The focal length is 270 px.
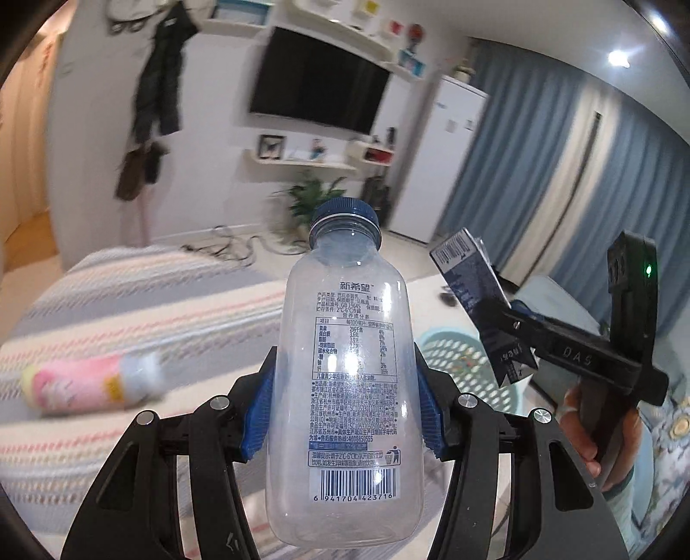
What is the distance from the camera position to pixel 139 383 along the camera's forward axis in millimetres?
161

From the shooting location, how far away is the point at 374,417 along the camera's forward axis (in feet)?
0.270

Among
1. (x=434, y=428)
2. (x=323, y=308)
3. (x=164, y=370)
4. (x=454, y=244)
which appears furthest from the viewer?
(x=164, y=370)

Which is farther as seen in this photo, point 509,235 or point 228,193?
point 509,235

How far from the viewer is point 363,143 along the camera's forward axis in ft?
6.493

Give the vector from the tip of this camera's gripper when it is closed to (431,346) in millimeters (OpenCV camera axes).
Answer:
(192, 103, 427)

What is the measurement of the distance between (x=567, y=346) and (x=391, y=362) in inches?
4.42

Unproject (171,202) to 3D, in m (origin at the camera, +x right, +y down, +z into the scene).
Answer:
(-1.127, -0.533, 1.400)

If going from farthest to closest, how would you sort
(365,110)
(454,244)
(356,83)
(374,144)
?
(374,144) > (365,110) > (356,83) > (454,244)

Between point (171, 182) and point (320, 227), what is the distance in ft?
5.621

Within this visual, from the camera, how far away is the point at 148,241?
1.303 meters

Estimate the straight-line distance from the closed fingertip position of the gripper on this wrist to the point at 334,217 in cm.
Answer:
7.1

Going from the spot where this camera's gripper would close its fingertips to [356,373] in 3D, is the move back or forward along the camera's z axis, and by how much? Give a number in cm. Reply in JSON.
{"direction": "back", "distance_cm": 3.9}

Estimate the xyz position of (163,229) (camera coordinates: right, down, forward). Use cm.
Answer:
(-123.1, -37.1, 146.3)

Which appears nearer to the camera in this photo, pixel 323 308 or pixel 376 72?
pixel 323 308

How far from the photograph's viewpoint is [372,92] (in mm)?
1718

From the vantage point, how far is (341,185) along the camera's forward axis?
2.222 metres

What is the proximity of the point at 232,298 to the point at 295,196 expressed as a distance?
163.3 centimetres

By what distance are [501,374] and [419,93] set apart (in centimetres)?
275.8

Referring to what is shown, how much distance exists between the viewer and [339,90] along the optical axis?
1562mm

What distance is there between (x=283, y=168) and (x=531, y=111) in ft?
7.966

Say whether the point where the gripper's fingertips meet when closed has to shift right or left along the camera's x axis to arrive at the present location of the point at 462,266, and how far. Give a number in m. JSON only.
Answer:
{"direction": "right", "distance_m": 0.090}

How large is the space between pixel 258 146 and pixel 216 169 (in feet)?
1.083

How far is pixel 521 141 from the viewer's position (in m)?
1.875

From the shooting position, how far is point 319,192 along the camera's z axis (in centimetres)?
182.9

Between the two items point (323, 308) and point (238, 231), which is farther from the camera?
point (238, 231)

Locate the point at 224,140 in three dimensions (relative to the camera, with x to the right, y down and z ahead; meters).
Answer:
(-0.767, -0.921, 1.386)
